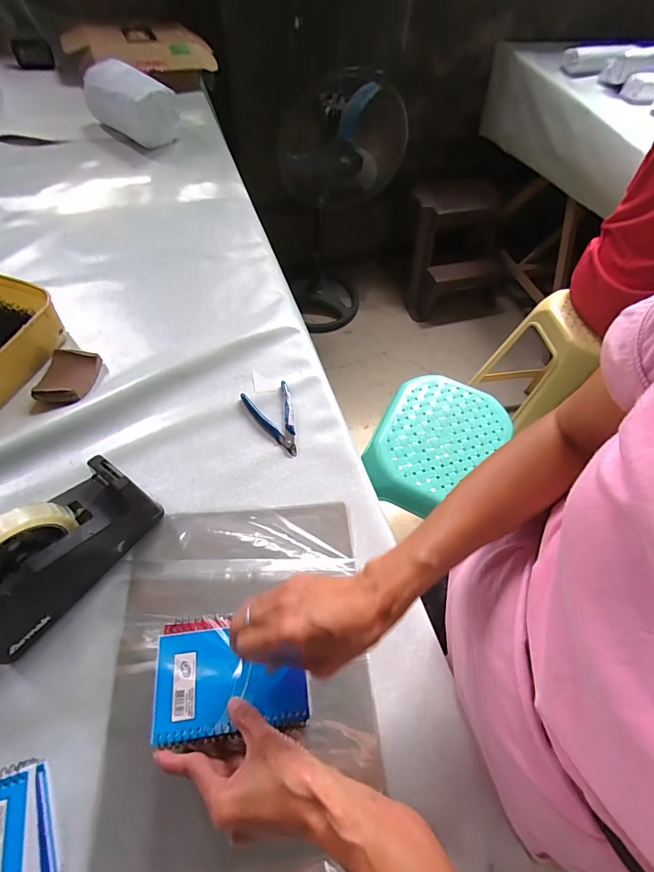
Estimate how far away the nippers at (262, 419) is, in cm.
56.6
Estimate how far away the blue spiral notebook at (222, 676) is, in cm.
35.6
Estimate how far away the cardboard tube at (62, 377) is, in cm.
57.3
